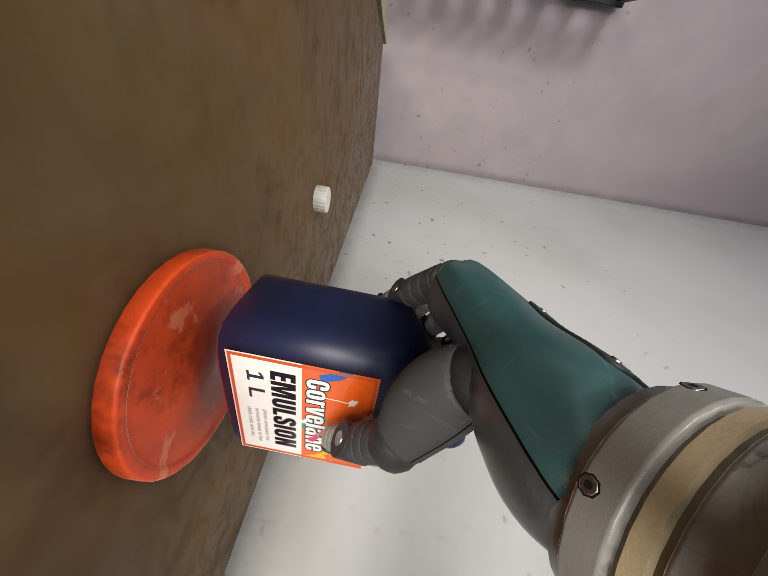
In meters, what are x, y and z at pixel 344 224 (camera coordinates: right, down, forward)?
(-0.099, -0.160, 0.761)

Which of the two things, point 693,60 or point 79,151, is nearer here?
point 79,151

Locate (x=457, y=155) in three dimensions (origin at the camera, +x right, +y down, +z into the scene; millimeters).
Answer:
(332, -598, 1363)

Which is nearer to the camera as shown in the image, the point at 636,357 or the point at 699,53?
the point at 636,357

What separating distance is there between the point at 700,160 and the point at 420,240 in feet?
4.530

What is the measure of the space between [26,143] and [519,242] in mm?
1031

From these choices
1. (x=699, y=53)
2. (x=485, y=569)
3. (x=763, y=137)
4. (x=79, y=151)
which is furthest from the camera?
(x=763, y=137)

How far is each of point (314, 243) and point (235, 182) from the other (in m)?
0.261

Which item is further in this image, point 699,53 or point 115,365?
point 699,53

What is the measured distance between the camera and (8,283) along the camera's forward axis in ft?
0.284

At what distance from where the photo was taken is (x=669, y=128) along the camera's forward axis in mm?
1233

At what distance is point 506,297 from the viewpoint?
105 mm

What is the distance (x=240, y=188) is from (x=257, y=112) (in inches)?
2.28

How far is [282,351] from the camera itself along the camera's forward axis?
0.145 meters

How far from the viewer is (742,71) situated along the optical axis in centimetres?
110.4

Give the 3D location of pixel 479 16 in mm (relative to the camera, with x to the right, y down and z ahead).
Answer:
(338, -961, 1069)

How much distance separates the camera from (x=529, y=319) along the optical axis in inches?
3.65

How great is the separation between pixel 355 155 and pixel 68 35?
2.343 ft

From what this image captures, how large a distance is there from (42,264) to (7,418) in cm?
4.8

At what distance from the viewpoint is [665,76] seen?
113.1cm

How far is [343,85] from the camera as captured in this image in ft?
1.598

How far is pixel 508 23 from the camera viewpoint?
3.524 feet

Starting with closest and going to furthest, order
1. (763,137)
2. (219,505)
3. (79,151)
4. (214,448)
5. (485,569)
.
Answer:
(79,151), (214,448), (219,505), (485,569), (763,137)
